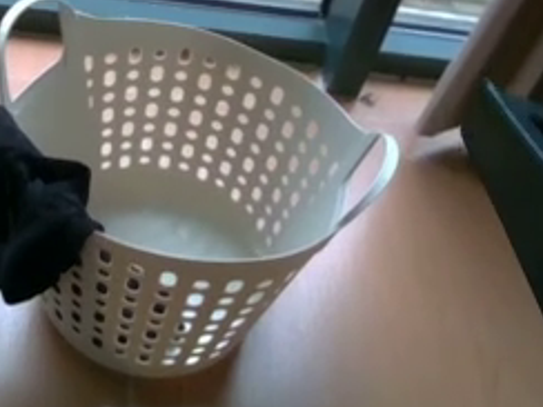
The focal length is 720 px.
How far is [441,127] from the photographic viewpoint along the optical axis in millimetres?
1336

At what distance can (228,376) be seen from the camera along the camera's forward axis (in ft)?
3.216

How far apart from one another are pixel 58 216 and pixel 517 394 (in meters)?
0.712

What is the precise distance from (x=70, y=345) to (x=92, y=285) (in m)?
0.216

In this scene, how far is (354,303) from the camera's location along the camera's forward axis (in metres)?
1.112

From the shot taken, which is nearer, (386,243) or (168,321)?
(168,321)

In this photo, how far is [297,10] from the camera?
145.9 centimetres

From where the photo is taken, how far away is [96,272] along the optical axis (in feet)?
2.440

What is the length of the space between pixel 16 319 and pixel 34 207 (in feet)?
1.055

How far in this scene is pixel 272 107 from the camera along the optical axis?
0.976 metres

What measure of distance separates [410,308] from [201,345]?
0.393 meters

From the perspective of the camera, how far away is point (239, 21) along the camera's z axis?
1.405 m

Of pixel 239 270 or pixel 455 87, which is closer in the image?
pixel 239 270

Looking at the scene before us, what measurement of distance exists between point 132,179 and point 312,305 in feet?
1.053

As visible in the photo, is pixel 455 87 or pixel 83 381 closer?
pixel 83 381

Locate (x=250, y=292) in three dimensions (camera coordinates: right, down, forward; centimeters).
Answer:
(-2.4, 9.4, 78.4)

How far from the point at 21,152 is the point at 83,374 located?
0.349 m

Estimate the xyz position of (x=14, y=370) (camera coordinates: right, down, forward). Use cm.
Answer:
(-32.7, 21.5, 90.3)

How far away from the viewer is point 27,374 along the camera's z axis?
905 mm

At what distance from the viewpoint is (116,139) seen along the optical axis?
3.326 ft

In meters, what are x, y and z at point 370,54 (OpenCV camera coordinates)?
(0.177, -0.271, 1.336)
